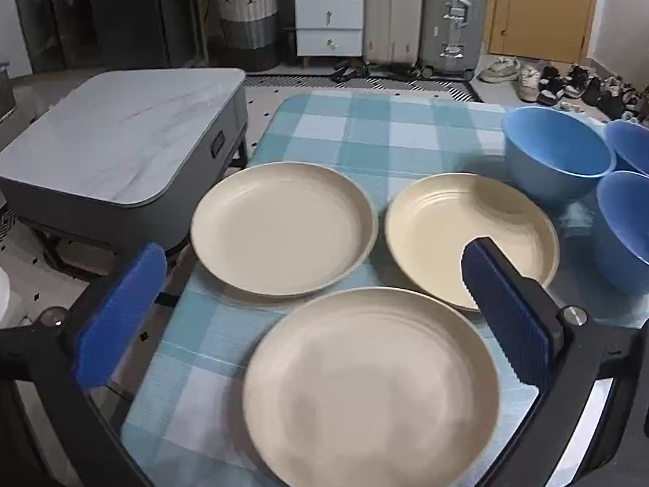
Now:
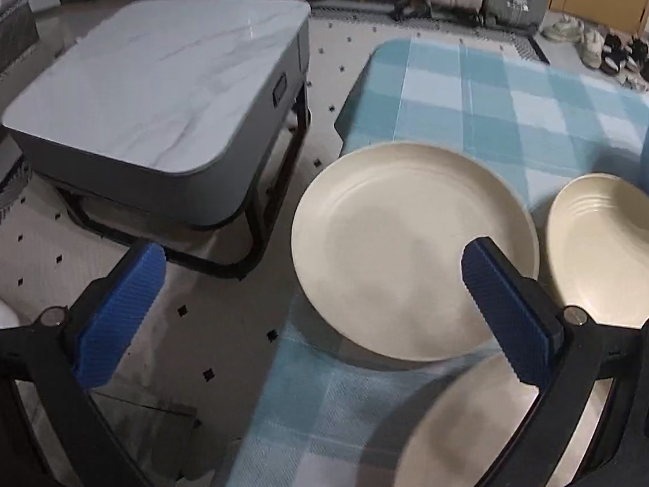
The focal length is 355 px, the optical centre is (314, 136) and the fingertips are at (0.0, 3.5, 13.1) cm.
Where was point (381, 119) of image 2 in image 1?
[272, 153]
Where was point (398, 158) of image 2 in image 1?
[275, 174]
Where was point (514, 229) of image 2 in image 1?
[363, 216]
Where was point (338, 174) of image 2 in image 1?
[227, 187]
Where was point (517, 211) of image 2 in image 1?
[364, 204]
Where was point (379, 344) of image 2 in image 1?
[248, 288]
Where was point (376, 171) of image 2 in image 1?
[257, 184]
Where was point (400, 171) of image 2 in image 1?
[278, 183]
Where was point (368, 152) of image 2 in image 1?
[251, 172]
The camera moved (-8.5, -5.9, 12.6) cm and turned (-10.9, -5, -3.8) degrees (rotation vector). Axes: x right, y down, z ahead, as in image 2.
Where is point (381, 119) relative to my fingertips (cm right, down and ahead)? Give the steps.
Same point in image 1: (272, 153)
Lens distortion: small
Corrected for the turn = (272, 153) rotated by (10.9, 5, 3.8) degrees = (304, 83)
Disparity in x = 304 − 381 = -77 px
Pixels from centre = 304 − 314 = -10 px
Depth = (focal length × move right − pixels from centre × move ahead) / disparity = (355 × (-8.5) − (-10) × 12.6) / (-77) = (-3017.5 − (-126)) / (-77) = -2891.5 / (-77) = 37.6 cm
Right of the camera = (x − centre x) × depth / focal length = (381 − 314) × 37.6 / 355 = 7.1 cm
Down from the camera = (y − centre y) × depth / focal length = (119 − 136) × 37.6 / 355 = -1.8 cm
From the fingertips = (right, down, depth) − fingertips = (7.1, -1.8, 37.6) − (0.0, 3.5, 13.1) = (7.1, -5.3, 24.5) cm
Between the fingers? no
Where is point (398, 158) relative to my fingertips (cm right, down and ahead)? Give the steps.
Same point in image 1: (275, 174)
Lens distortion: small
Corrected for the turn = (275, 174) rotated by (10.9, 5, 3.8) degrees = (306, 105)
Disparity in x = 306 − 398 = -92 px
Pixels from centre = 306 − 314 = -8 px
Depth = (focal length × move right − pixels from centre × move ahead) / disparity = (355 × (-8.5) − (-8) × 12.6) / (-92) = (-3017.5 − (-100.8)) / (-92) = -2916.7 / (-92) = 31.7 cm
Right of the camera = (x − centre x) × depth / focal length = (398 − 314) × 31.7 / 355 = 7.5 cm
Down from the camera = (y − centre y) × depth / focal length = (158 − 136) × 31.7 / 355 = 2.0 cm
From the fingertips = (right, down, depth) − fingertips = (7.5, 2.0, 31.7) − (0.0, 3.5, 13.1) = (7.5, -1.5, 18.6) cm
Between the fingers? no
